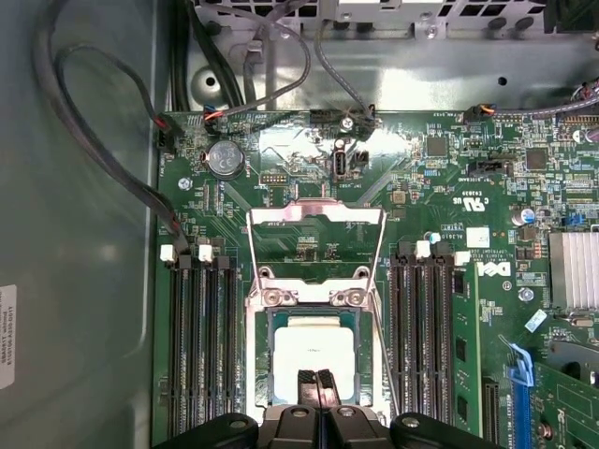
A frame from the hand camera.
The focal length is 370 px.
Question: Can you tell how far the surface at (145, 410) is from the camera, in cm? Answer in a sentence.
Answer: From the viewpoint of this photo, the surface at (145, 410) is 20.4 centimetres away.

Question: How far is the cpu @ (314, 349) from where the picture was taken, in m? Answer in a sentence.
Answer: Looking through the camera, the cpu @ (314, 349) is about 0.199 metres away.

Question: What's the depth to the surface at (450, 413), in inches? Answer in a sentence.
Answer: In this image, the depth of the surface at (450, 413) is roughly 7.9 inches.

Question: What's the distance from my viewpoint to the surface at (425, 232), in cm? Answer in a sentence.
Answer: The surface at (425, 232) has a depth from the camera of 21.2 centimetres.

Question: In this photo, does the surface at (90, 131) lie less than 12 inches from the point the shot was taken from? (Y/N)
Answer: Y

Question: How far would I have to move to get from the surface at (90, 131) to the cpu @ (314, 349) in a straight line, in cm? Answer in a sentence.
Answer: Taking depth into account, the surface at (90, 131) and the cpu @ (314, 349) are 14.6 centimetres apart.

